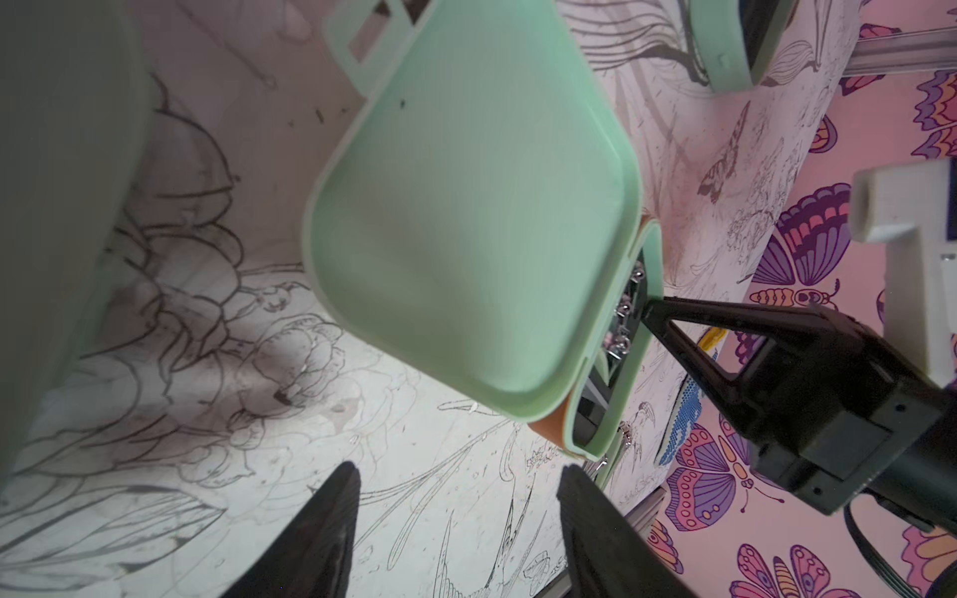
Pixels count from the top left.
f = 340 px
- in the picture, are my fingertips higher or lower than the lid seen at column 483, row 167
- Lower.
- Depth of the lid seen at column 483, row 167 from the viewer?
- 10 centimeters.
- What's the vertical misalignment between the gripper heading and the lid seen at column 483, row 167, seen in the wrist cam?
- Up 7 centimeters.
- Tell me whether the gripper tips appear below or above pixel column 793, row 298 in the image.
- Below.
